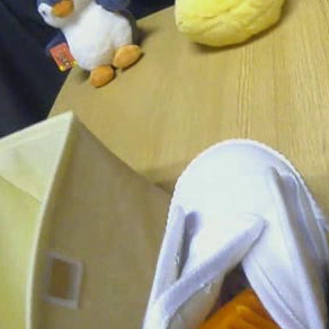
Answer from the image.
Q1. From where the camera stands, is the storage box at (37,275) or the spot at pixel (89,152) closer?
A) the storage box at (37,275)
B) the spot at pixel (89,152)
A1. A

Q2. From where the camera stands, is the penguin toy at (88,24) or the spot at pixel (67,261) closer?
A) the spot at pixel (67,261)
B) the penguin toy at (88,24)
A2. A

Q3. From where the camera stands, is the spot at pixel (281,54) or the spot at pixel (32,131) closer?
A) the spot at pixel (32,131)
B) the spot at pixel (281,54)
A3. A

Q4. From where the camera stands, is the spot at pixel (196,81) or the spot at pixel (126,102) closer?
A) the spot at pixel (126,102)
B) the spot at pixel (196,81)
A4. B

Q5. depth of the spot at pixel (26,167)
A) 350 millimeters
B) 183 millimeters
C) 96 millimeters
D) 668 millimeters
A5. A

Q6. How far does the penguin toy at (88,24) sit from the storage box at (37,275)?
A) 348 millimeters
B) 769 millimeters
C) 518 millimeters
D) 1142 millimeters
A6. C

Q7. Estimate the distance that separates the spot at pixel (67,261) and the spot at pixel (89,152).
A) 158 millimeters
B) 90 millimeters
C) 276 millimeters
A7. B

